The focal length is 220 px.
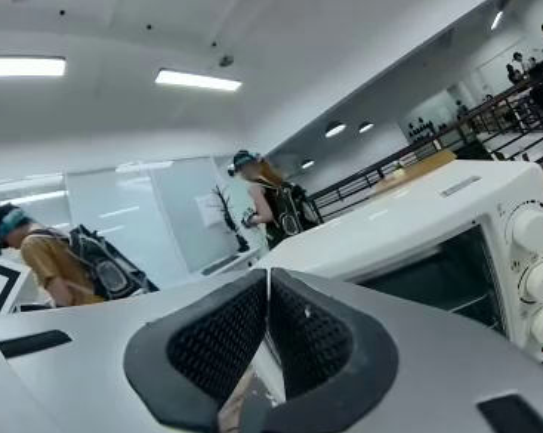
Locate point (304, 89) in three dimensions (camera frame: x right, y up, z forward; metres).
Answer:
(0.561, 2.089, 3.292)

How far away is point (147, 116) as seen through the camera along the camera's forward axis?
3165mm

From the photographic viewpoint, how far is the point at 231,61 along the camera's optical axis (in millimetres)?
2196

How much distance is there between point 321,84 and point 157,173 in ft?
9.631

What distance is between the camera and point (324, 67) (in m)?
2.938

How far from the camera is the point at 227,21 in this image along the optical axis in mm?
2396

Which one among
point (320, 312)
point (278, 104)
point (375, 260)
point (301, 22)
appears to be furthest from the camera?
point (278, 104)

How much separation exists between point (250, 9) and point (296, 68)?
120.4 cm

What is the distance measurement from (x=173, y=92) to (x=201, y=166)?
1.314m

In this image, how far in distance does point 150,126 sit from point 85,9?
2.000 meters

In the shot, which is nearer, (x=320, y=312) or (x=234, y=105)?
(x=320, y=312)

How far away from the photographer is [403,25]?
2094 mm

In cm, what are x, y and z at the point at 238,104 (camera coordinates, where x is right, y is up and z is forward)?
(-63.8, 216.1, 393.3)

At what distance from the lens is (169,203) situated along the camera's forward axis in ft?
9.922

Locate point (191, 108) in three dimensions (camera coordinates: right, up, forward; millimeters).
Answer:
(-1420, 1849, 3467)

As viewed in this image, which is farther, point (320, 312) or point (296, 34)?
point (296, 34)

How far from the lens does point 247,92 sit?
3.733 meters

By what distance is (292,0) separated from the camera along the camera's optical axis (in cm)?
218.0

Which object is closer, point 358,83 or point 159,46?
point 159,46

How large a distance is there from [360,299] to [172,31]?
346.1 cm

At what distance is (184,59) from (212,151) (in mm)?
1625

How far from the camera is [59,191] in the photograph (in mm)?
2174

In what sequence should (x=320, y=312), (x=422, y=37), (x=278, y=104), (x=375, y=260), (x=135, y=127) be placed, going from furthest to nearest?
1. (x=278, y=104)
2. (x=135, y=127)
3. (x=422, y=37)
4. (x=375, y=260)
5. (x=320, y=312)
